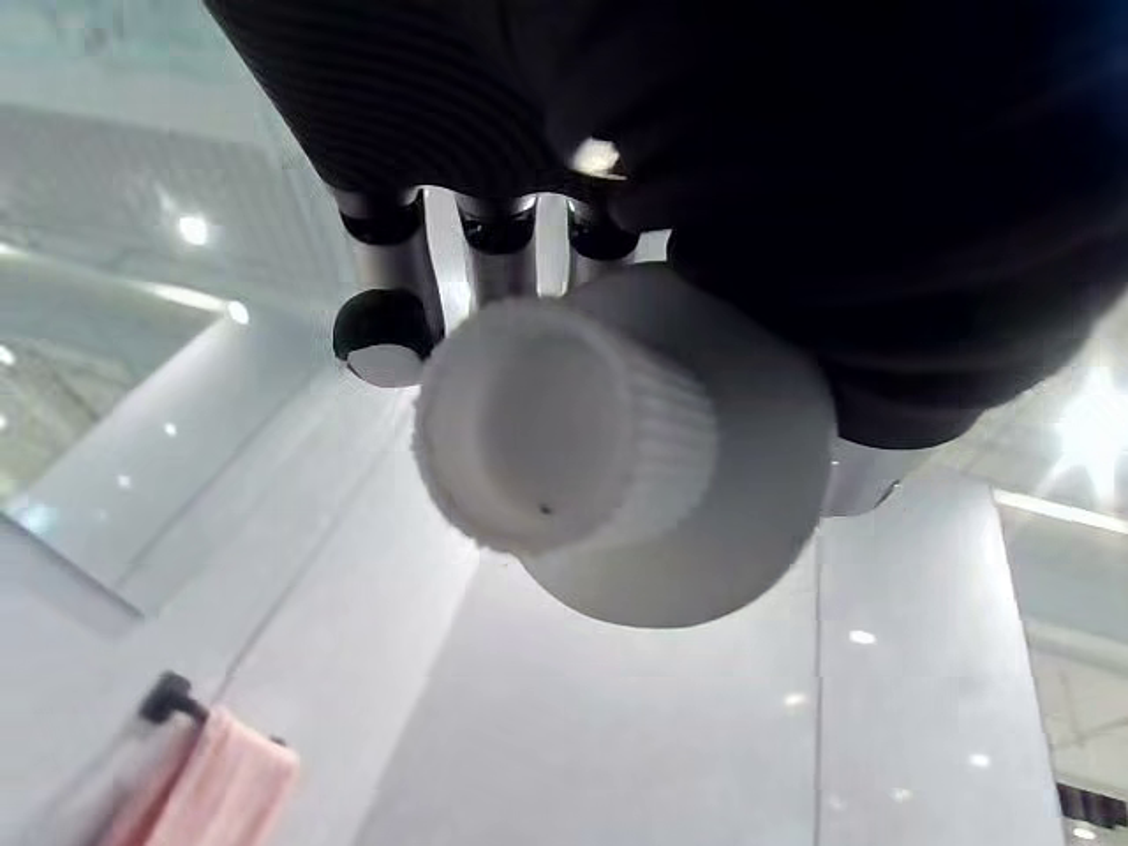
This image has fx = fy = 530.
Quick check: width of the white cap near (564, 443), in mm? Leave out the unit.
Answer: 56
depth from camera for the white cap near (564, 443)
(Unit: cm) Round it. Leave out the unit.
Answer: 6
